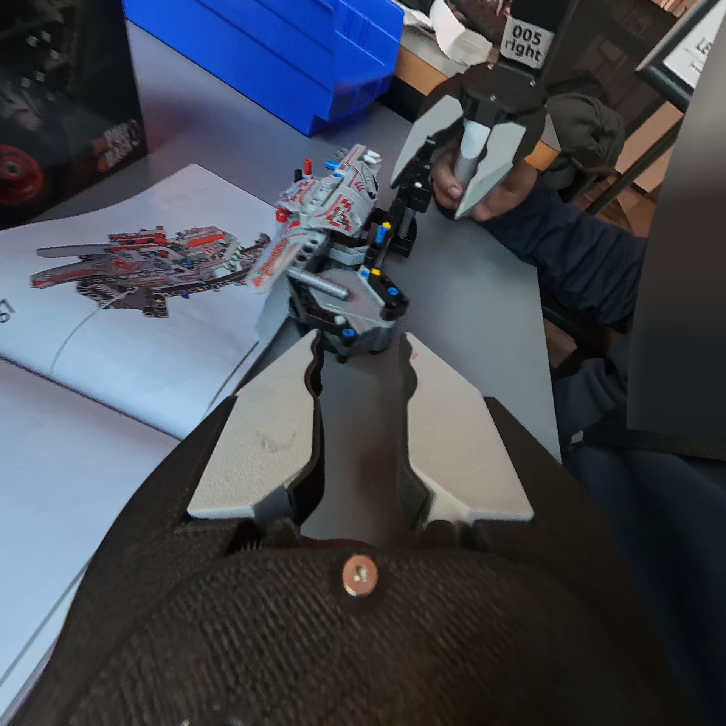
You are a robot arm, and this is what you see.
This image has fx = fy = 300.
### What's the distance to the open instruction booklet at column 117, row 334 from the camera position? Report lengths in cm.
Roughly 14 centimetres.

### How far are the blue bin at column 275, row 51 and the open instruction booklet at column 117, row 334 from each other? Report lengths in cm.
Roughly 31 centimetres.

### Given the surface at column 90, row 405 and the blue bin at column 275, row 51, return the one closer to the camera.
The surface at column 90, row 405.

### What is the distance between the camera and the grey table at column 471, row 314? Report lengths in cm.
Roughly 28 centimetres.

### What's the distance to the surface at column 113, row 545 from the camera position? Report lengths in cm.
Roughly 6 centimetres.

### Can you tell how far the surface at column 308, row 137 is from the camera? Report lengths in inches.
Roughly 13 inches.

